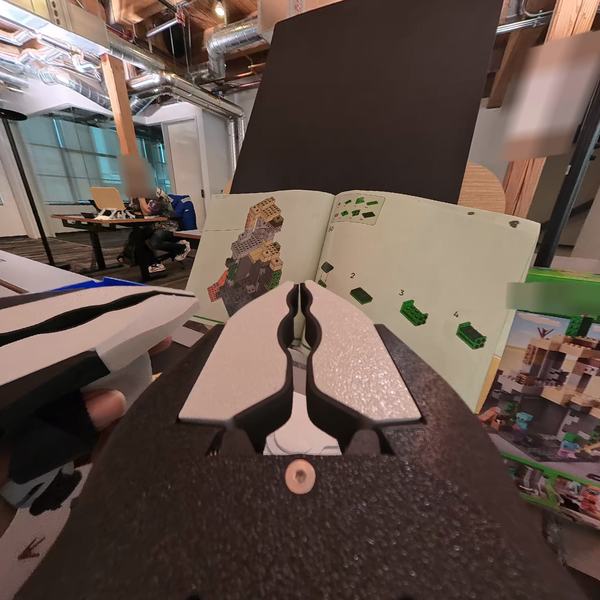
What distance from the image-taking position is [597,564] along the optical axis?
0.250 m

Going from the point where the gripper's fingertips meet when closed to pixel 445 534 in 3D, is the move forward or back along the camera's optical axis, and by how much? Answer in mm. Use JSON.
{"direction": "back", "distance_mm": 102}

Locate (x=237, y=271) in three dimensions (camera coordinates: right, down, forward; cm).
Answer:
(-8.0, -3.6, 32.2)

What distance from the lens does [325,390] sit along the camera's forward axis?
0.071 metres

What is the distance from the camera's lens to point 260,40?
111.56 inches

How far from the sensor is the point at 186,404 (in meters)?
0.067

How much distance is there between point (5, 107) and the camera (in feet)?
15.343

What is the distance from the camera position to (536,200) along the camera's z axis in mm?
4538

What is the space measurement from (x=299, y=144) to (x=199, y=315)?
0.259m

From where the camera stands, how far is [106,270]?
371.0cm

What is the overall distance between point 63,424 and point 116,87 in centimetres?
516.0

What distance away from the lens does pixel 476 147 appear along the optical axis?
13.948ft

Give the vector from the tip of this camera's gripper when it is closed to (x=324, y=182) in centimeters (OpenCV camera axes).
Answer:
(2.8, -13.1, 15.3)

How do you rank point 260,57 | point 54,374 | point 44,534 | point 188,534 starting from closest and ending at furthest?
1. point 188,534
2. point 54,374
3. point 44,534
4. point 260,57

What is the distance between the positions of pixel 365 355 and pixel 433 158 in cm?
25.9

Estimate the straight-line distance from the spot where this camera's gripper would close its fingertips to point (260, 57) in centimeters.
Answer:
494.2

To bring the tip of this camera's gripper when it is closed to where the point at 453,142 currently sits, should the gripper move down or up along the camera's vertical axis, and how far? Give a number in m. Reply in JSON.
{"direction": "up", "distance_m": 0.146}

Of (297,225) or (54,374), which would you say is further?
(297,225)

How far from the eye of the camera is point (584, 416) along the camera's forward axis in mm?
256

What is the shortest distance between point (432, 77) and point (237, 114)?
5538 mm

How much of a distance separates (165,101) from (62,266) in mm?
3404

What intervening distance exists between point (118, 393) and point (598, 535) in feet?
1.588

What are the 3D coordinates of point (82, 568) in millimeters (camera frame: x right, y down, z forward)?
(-34, 42, 39)

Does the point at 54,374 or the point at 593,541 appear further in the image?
the point at 593,541

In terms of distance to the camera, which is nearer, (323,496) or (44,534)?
(323,496)

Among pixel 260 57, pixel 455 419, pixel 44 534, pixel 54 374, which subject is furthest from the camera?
pixel 260 57

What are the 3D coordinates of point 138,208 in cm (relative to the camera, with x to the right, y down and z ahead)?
(-219.6, -124.5, 341.8)
